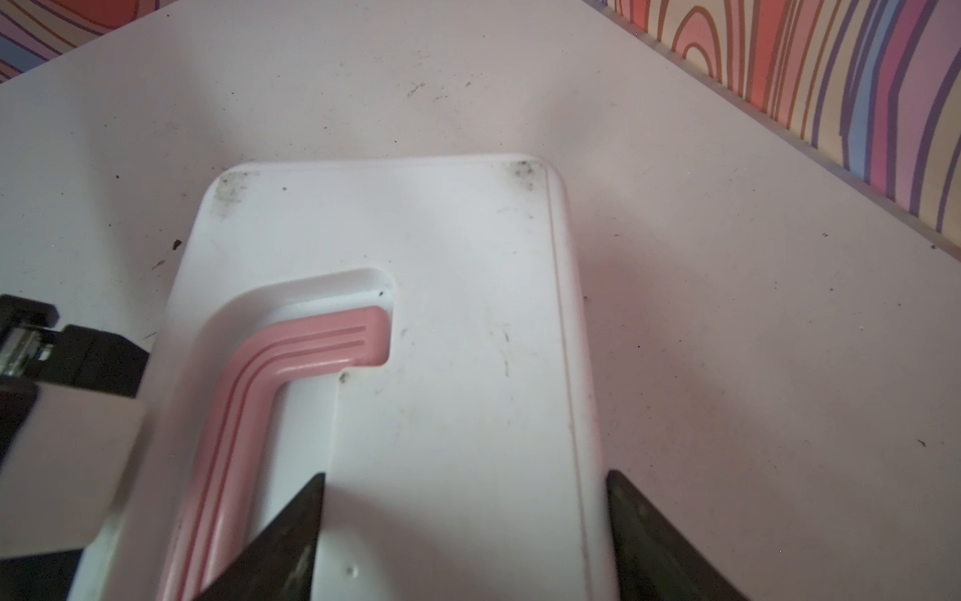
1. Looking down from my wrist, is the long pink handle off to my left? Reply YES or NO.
YES
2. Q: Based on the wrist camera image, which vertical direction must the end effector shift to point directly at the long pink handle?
Up
